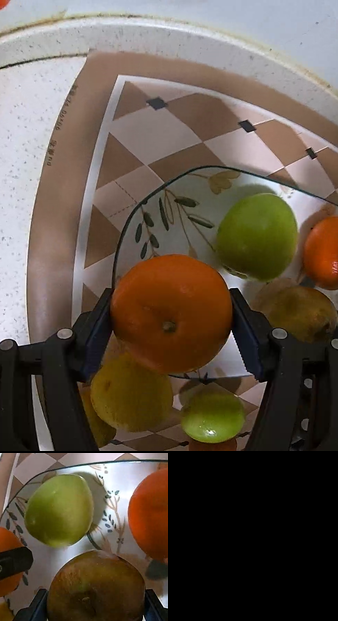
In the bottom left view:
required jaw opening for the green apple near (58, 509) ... 5.7cm.
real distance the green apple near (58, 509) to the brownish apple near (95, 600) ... 6.5cm.
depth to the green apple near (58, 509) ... 11.5cm.
